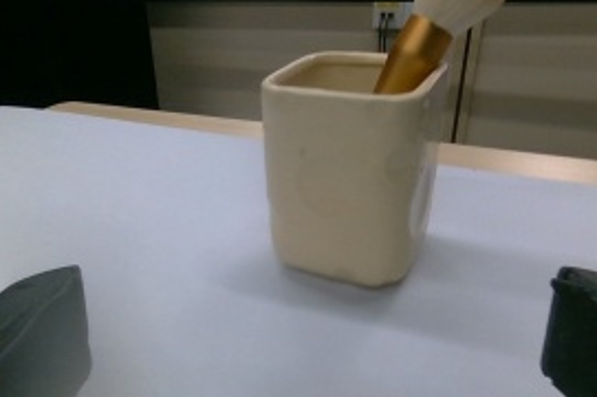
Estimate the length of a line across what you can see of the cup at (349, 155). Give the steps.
Actual size: about 13.1 cm
Edges: (341, 279), (356, 53)
Apparent size = sqrt((356 - 341)^2 + (279 - 53)^2) = 226 px
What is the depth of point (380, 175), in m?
0.223
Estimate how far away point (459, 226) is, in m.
0.318
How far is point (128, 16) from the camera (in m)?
1.304
